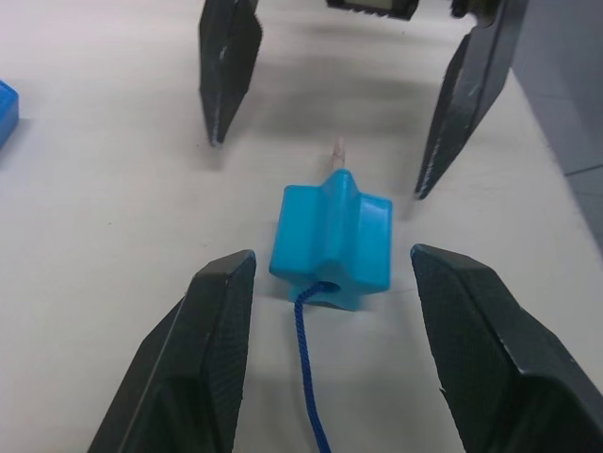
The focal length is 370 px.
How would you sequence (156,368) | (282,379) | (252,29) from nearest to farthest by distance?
1. (156,368)
2. (282,379)
3. (252,29)

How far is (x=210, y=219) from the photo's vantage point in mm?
122

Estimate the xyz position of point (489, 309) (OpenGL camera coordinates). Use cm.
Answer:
(3.3, -1.5, -6.5)

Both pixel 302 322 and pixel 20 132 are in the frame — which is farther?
pixel 20 132

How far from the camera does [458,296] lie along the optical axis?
72 millimetres

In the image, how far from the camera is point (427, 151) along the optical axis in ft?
0.371

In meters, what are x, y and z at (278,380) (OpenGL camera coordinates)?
(-0.006, -0.039, -0.094)

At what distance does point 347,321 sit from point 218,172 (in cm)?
6.9

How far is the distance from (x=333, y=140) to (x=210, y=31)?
0.185 feet

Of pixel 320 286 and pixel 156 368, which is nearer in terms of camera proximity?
pixel 156 368

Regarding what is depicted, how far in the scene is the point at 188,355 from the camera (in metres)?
0.060

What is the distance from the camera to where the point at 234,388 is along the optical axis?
72mm

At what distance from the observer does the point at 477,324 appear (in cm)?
6.5

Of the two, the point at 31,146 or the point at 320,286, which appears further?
the point at 31,146

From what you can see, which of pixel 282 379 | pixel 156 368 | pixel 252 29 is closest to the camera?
pixel 156 368

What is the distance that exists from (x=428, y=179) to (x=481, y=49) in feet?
0.133

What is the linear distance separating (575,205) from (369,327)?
91mm

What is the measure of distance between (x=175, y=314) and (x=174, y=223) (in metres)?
0.055

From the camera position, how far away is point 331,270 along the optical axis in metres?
0.089

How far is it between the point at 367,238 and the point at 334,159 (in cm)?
3.9

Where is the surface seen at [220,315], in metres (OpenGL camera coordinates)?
(-0.015, -0.016, -0.067)

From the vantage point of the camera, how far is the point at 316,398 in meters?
0.090

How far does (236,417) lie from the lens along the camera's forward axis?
0.074 m
